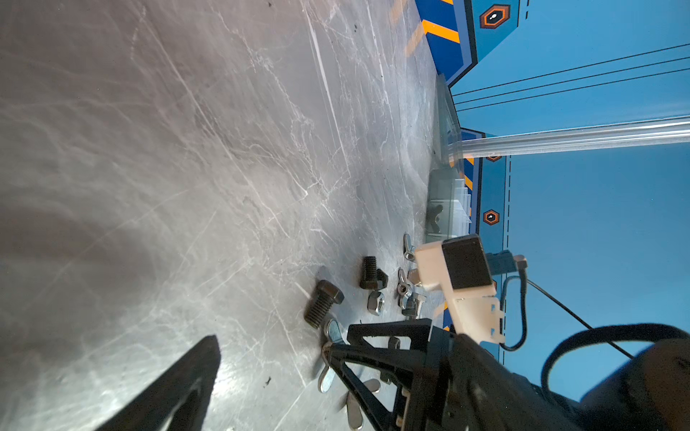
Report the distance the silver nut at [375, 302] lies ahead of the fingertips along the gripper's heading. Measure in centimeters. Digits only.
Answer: 15.1
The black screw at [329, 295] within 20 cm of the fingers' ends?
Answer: Yes
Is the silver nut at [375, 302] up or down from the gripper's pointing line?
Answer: down
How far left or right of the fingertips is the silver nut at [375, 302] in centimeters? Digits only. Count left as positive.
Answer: -4.9
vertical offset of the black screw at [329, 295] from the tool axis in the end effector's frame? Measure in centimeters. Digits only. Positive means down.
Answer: 5.8
